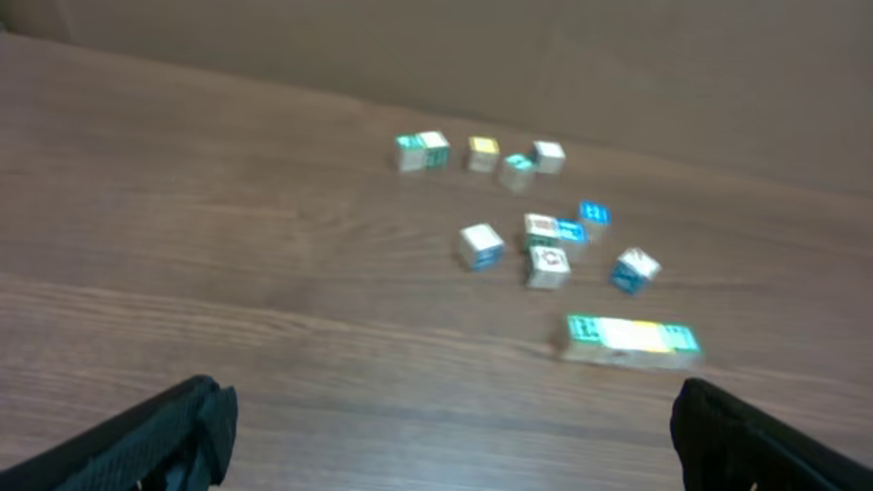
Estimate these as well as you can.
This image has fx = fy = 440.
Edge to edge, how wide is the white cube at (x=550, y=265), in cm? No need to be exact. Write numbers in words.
four centimetres

